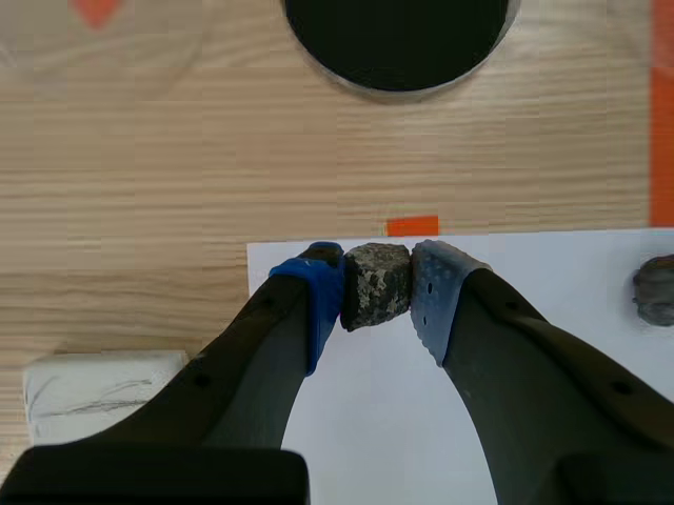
| farther item, the white sheet located at <548, 285> vs the grey-brown speckled mineral located at <376, 285> | The white sheet |
| depth reading for the white block located at <100, 390> | 154 millimetres |
| camera range to the spot at <369, 442> | 166 millimetres |
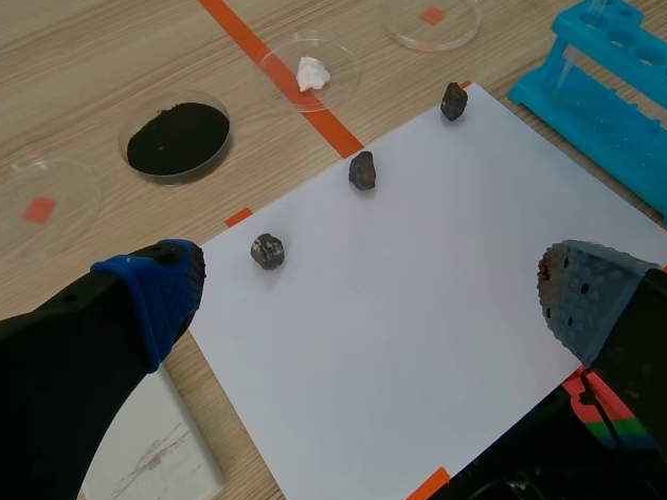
| farther item, the black powder dish located at <178, 139> vs the white sheet located at <437, 240> | The black powder dish |
| depth reading for the spot at <294, 208> | 303 millimetres |
| camera range to the spot at <610, 168> | 293 millimetres |
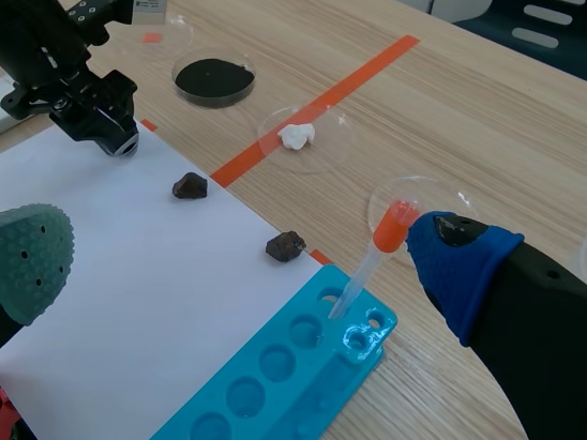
| farther item, the spot at <229, 395> vs the spot at <583, 338> | The spot at <229, 395> |
| depth reading for the blue rack located at <284, 390> | 250 millimetres |
| camera range to the spot at <130, 289> | 303 millimetres |
